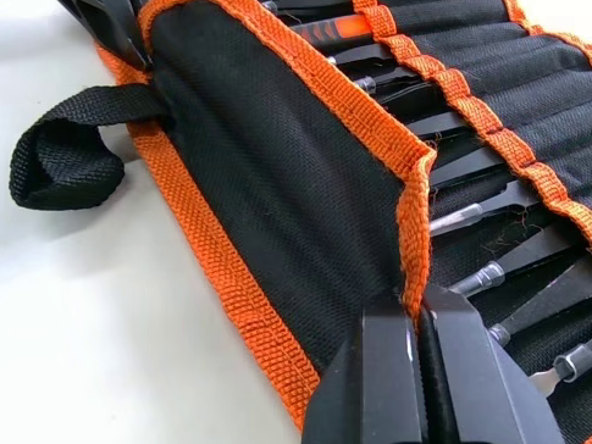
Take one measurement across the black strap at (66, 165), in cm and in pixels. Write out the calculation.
Real size ≈ 4.1 cm
Edge pixels: (37, 209), (119, 87)
Size in pixels = √((119 - 37)² + (209 - 87)²) = 147 px
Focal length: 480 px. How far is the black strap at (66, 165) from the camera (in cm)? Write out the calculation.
Distance = focal length · real size / size in pixels = 480 · 4.1 / 147 = 13.4 cm
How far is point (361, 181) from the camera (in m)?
0.118
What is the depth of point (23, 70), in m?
0.158
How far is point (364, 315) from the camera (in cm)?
7.9
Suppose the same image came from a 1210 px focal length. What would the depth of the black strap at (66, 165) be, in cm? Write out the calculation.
Distance = focal length · real size / size in pixels = 1210 · 4.1 / 147 = 33.7 cm
